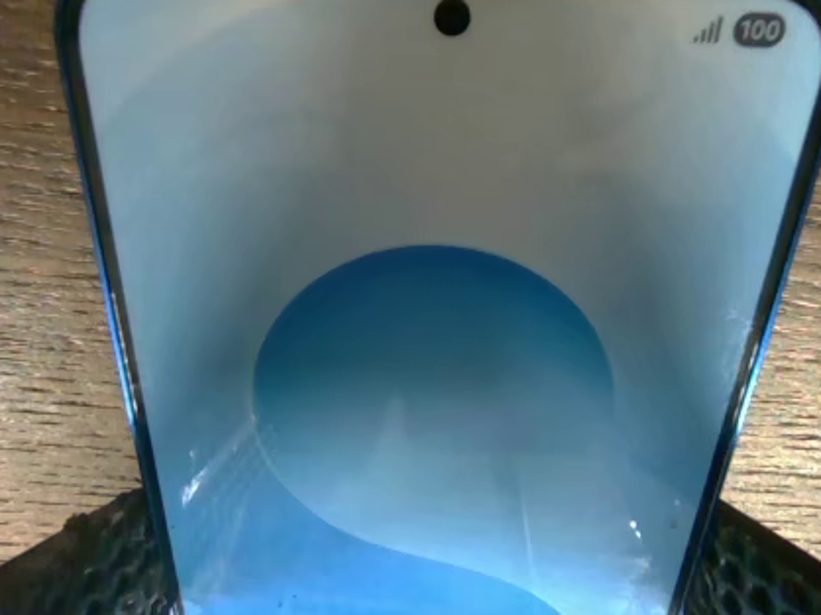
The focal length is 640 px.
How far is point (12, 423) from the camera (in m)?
0.091
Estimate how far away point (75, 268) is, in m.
0.082
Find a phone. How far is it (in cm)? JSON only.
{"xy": [448, 164], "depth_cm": 6.4}
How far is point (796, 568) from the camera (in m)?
0.070
